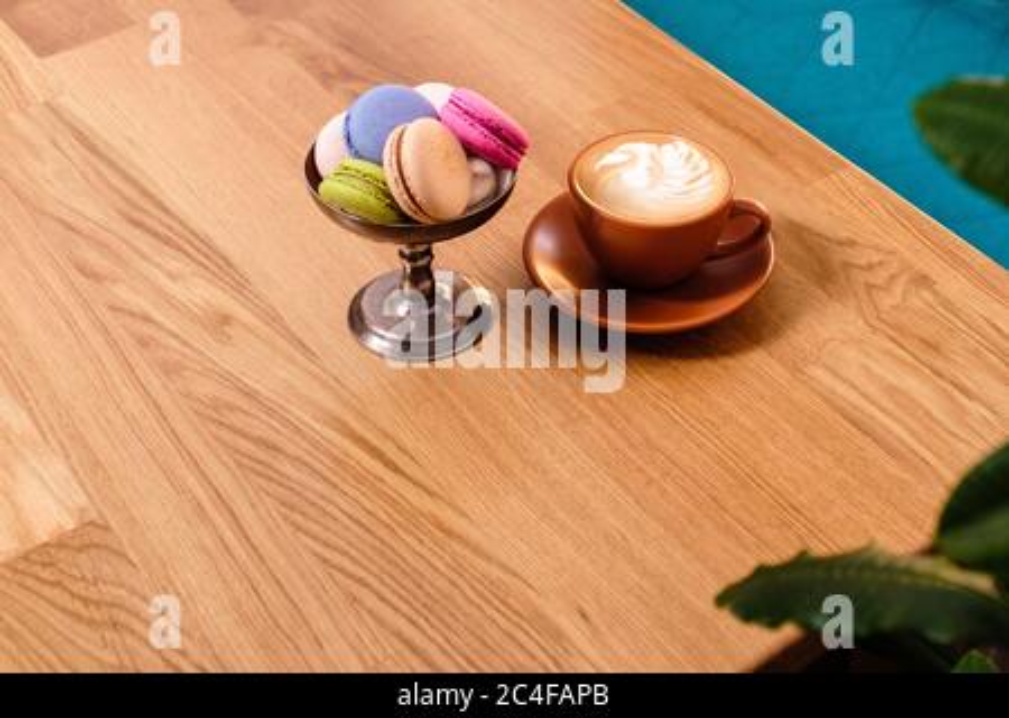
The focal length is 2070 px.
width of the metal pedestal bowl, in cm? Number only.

11.6

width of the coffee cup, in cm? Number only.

8.5

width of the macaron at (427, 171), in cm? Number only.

5.3

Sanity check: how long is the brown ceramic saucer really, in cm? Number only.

12.9

